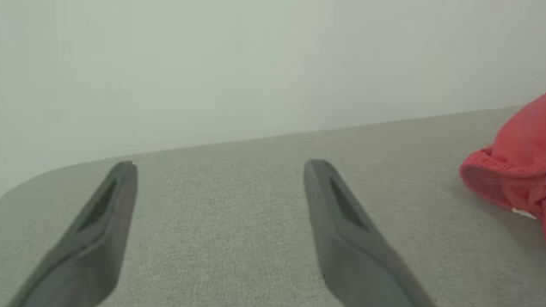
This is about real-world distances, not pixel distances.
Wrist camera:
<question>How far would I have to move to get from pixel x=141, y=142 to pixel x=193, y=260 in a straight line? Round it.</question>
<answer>About 0.42 meters</answer>
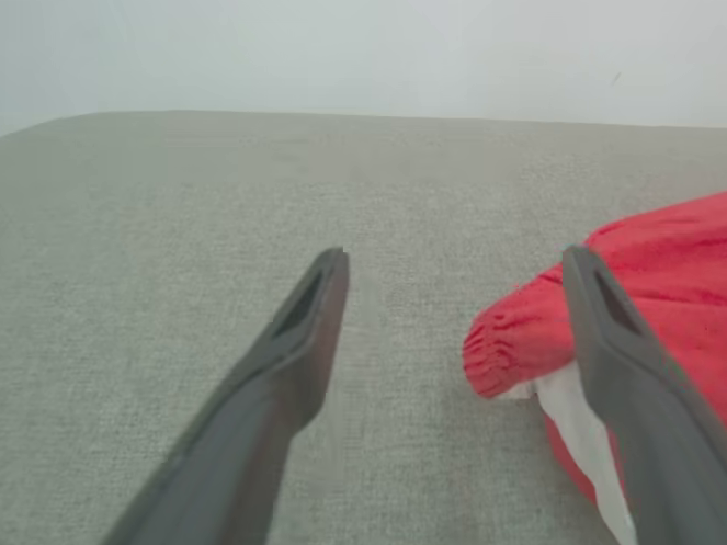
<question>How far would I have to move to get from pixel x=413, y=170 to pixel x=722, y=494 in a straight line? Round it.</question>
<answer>About 0.32 meters</answer>
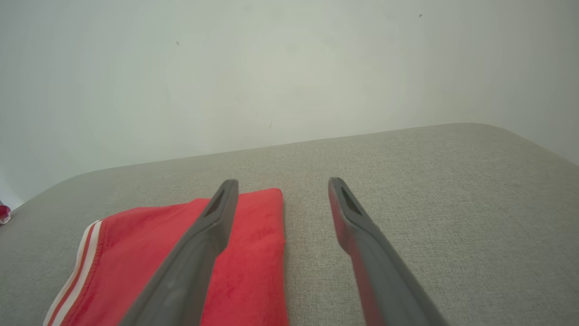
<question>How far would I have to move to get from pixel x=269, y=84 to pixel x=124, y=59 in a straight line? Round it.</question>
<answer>About 0.40 meters</answer>
